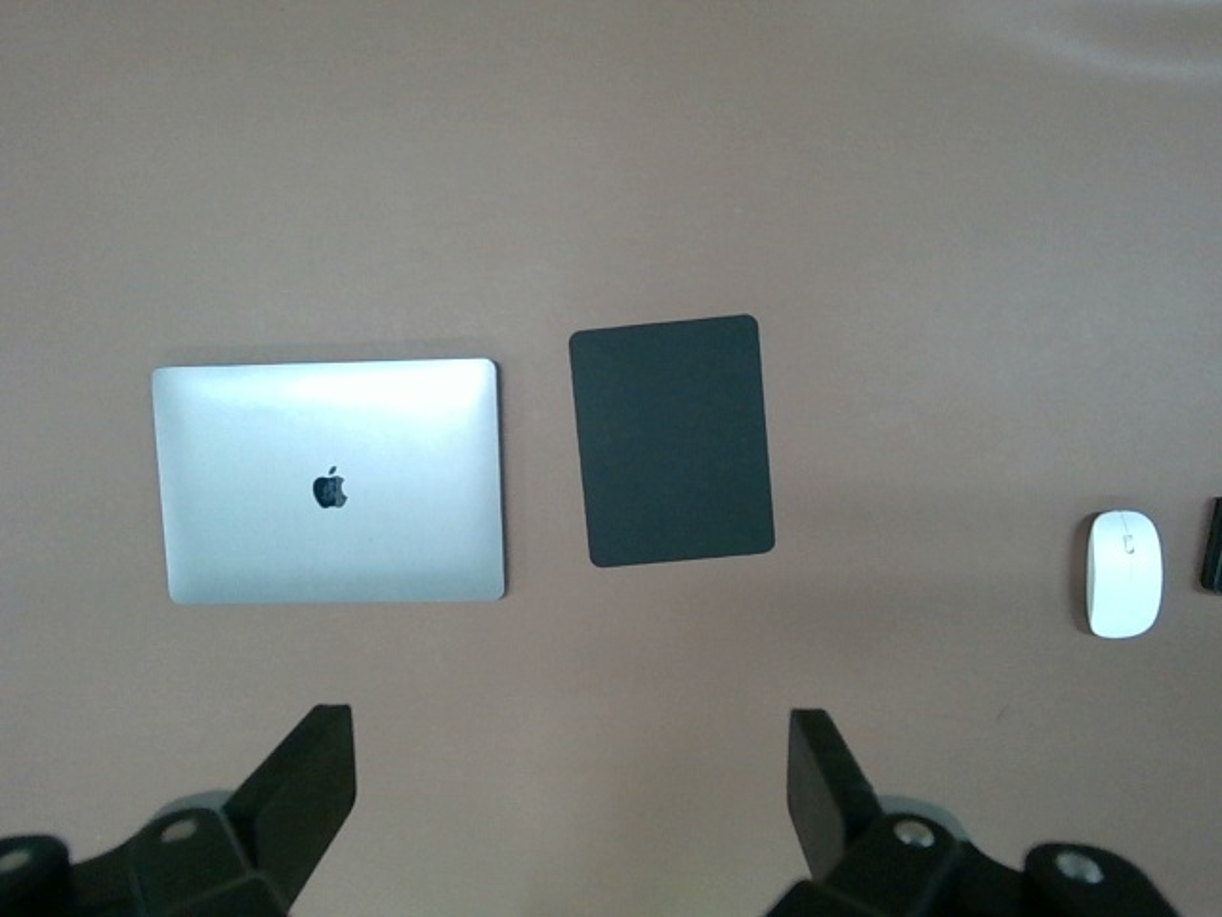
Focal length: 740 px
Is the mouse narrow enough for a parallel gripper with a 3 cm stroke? No
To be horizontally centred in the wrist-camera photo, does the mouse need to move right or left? left
